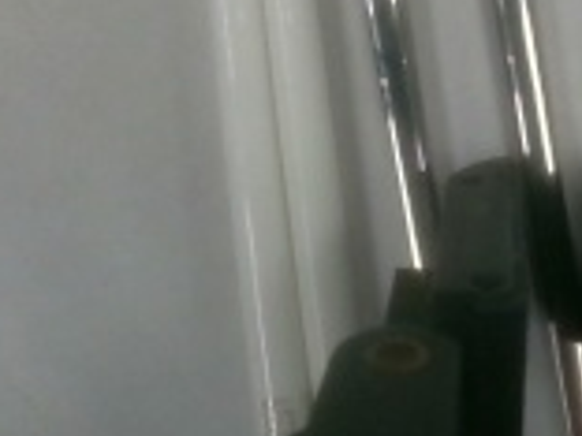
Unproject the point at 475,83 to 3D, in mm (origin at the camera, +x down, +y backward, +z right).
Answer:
(-18, -104, 24)

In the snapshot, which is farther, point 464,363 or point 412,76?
point 412,76

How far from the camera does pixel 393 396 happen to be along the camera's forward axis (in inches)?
2.47

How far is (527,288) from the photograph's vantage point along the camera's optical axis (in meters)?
0.07

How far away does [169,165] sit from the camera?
0.377 feet

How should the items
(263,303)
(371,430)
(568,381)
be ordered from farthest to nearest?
(263,303) > (568,381) > (371,430)

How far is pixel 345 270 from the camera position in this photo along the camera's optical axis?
11.2cm

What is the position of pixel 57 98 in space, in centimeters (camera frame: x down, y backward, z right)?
(-1.6, -11.6, -3.0)

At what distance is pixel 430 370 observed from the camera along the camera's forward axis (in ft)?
0.21

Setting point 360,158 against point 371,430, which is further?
point 360,158

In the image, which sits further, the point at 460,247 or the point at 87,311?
the point at 87,311

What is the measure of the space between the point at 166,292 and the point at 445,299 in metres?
0.06

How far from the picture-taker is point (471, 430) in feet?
0.23

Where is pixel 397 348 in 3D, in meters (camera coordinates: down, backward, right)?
(0.011, -0.068, 0.009)

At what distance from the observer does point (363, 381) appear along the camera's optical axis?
0.07 meters

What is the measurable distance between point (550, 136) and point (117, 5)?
59mm

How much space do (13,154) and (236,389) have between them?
4.4 centimetres

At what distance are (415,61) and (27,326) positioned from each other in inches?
2.54

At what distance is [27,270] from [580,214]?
7.5 centimetres

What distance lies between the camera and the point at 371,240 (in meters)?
0.11

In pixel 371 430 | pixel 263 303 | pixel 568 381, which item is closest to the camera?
pixel 371 430

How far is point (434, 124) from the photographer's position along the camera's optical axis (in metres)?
0.11

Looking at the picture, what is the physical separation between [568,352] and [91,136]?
69mm
